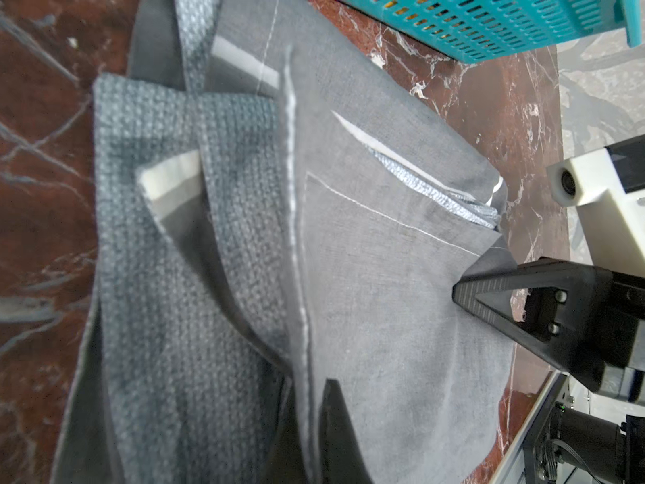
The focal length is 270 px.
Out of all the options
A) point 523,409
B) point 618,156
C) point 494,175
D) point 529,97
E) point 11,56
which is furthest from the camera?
point 529,97

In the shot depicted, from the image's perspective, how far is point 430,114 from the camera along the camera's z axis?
20.7cm

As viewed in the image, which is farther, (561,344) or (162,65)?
(561,344)

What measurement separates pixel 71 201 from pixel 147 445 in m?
0.070

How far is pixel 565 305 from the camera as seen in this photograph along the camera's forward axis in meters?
0.189

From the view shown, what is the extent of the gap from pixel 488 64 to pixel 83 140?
363 mm

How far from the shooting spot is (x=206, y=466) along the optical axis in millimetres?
82

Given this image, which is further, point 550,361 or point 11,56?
point 550,361

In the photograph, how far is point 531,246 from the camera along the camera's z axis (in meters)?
0.379

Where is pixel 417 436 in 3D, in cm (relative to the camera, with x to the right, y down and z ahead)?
(5.3, 10.3, 15.5)

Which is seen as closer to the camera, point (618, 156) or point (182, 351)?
point (182, 351)

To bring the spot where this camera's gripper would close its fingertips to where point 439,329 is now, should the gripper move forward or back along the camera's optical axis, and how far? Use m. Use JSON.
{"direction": "forward", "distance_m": 0.088}

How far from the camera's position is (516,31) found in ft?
0.626

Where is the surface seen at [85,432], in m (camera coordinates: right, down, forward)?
(-0.066, 0.050, 0.074)

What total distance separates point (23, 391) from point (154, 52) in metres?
0.102

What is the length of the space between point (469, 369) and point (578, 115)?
0.633m

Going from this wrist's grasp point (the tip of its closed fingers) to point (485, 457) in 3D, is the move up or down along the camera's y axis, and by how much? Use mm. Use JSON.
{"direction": "down", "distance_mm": 139}

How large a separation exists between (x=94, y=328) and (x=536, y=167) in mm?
521

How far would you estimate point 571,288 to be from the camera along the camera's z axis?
188 mm

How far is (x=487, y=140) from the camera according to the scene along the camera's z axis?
289 mm

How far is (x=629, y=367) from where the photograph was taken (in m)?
0.166

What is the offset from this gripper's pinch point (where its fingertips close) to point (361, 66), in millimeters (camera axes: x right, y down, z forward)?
(25, -145, 62)

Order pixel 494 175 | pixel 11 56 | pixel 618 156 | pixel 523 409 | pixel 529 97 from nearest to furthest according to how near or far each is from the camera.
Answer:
pixel 11 56
pixel 618 156
pixel 494 175
pixel 523 409
pixel 529 97

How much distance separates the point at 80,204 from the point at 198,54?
0.059 metres

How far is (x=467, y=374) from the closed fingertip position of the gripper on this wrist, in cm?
16.6

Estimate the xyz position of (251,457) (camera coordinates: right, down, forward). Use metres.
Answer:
(-0.023, 0.063, 0.085)

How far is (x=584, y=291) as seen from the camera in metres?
0.187
